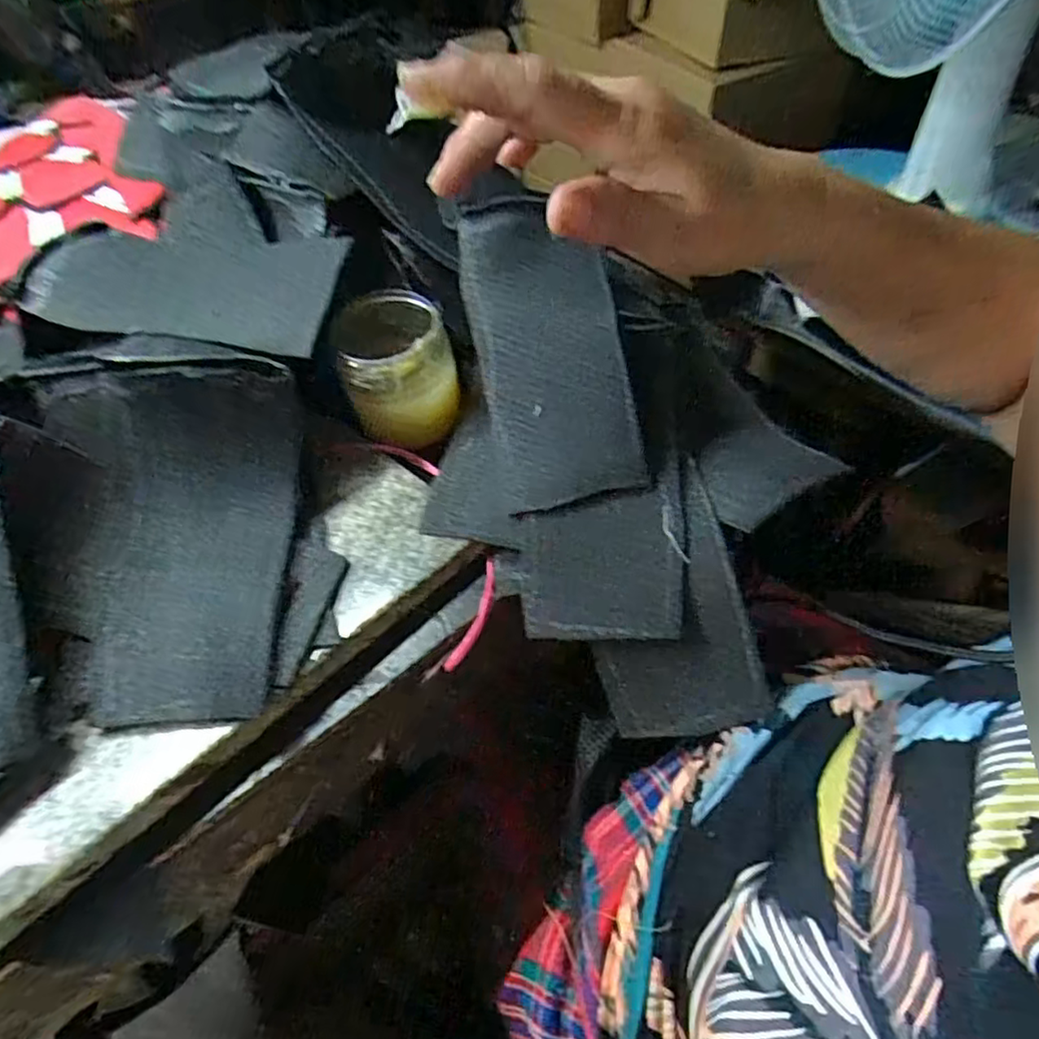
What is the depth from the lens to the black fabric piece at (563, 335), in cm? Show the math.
Edges: (518, 198), (579, 499)
Physical span across the line of sight ≈ 18.8 cm
Apparent span = √((579 − 518)² + (499 − 198)²) = 307 px
Focal length ≈ 640 px
Distance from the camera = focal length × physical span / apparent span = 640 × 18.8 / 307 = 39.2 cm
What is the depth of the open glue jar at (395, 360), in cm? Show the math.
Edges: (395, 289), (395, 447)
Physical span across the line of sight ≈ 10.5 cm
Apparent span = 447 − 289 = 158 px
Distance from the camera = focal length × physical span / apparent span = 640 × 10.5 / 158 = 42.5 cm
